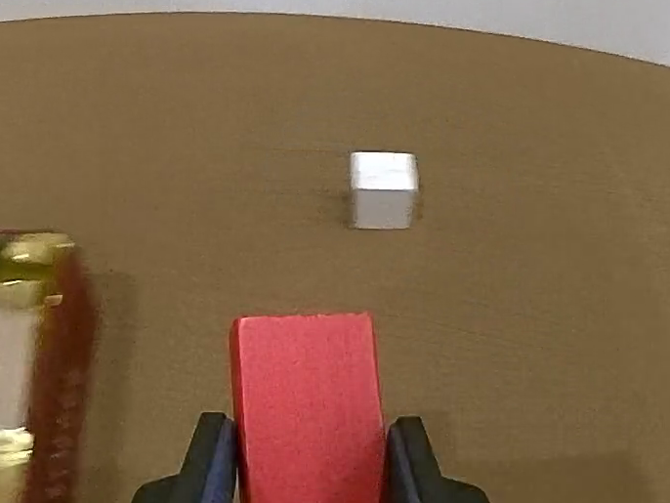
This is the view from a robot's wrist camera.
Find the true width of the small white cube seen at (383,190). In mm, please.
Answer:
Roughly 34 millimetres.
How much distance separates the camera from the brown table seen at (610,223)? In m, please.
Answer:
0.319 metres or so.
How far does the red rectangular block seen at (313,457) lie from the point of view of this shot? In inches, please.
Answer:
It's about 4.4 inches away.
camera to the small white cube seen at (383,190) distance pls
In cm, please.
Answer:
Depth: 29.5 centimetres.
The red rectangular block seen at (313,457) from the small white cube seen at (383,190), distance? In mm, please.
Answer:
Straight line: 202 millimetres.
